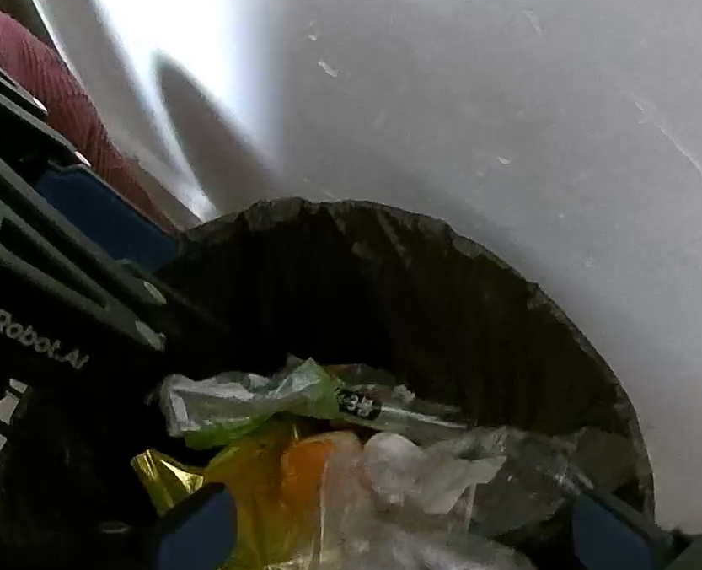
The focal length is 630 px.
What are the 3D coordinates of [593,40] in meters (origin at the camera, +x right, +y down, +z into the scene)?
(0.066, -0.070, 0.157)

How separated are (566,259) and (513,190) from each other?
0.033 metres

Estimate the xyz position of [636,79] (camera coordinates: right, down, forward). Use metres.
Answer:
(0.077, -0.058, 0.154)

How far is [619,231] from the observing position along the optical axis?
0.641 ft

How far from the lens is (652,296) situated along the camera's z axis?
201 mm

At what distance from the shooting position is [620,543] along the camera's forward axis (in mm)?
94

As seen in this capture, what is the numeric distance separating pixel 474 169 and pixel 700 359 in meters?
0.111

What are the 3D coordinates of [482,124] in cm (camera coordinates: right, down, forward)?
(4.6, -5.8, 21.6)

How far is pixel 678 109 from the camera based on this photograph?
148mm

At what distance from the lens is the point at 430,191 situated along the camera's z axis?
268 millimetres

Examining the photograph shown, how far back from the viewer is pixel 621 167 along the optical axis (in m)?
0.178

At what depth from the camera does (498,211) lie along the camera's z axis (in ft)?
0.786

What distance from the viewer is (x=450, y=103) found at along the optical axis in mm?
222

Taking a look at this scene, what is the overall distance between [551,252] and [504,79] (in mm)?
71

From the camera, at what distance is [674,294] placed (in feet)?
0.627
